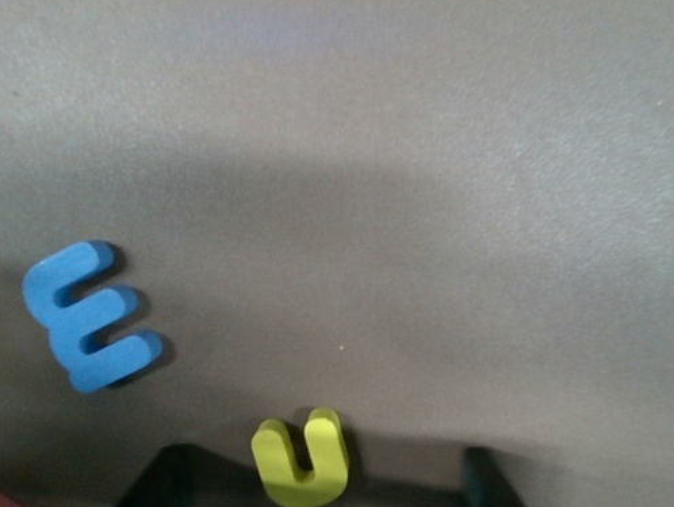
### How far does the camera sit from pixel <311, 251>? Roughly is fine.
14 centimetres.

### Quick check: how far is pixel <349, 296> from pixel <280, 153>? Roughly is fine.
4 centimetres.

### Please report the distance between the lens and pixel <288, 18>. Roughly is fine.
13 centimetres.

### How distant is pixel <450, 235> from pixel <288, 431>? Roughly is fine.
7 centimetres.

